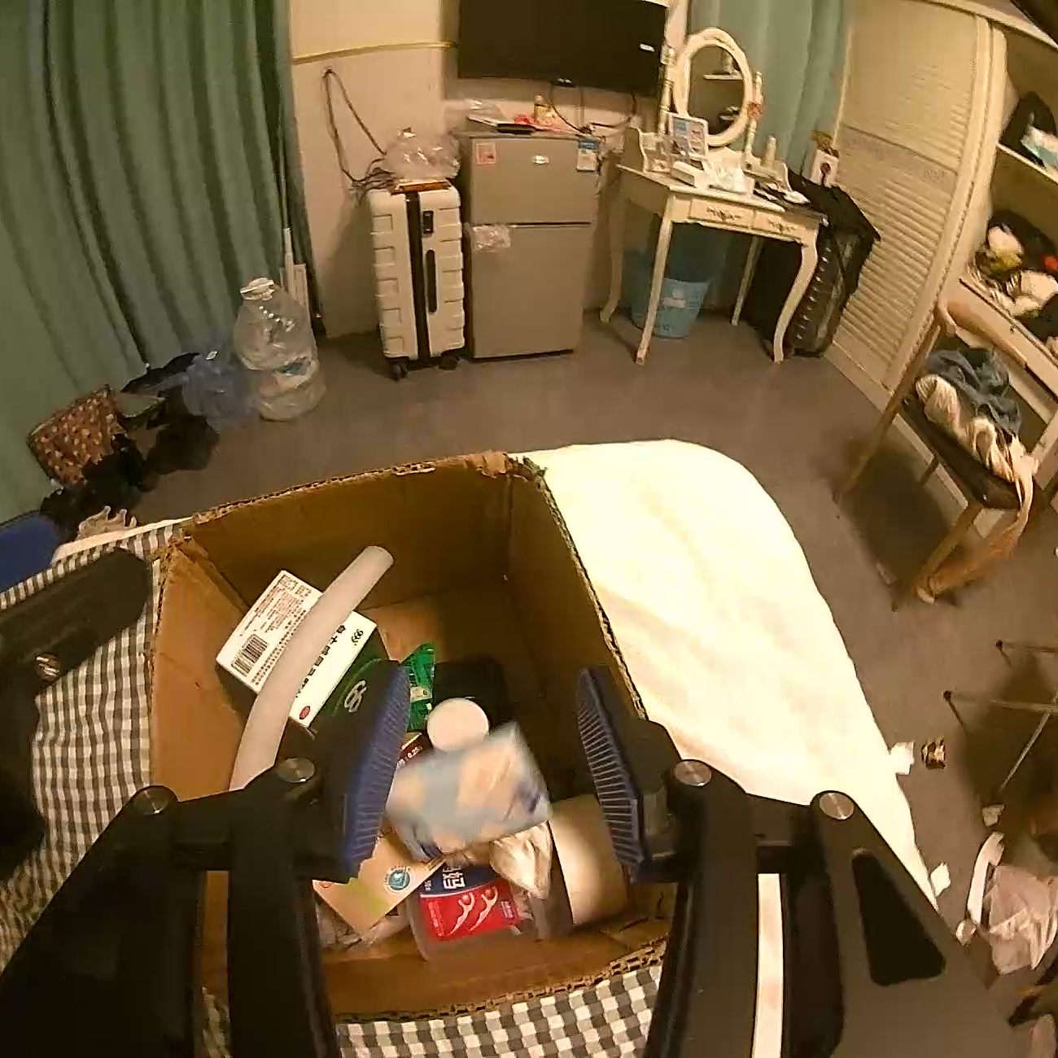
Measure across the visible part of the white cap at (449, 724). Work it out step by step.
True size ≈ 3.2 cm
Opposite edges: (427, 731), (485, 714)
Size in pixels = √((485 - 427)² + (731 - 714)²) = 60 px
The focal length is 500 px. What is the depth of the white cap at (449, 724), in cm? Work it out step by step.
Depth = focal length · true size / size in pixels = 500 · 3.2 / 60 = 26.7 cm
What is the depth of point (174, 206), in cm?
102.0
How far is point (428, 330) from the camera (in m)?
1.403
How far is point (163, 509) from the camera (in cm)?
116.3
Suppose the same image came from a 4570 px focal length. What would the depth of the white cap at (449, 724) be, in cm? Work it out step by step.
Depth = focal length · true size / size in pixels = 4570 · 3.2 / 60 = 243.7 cm
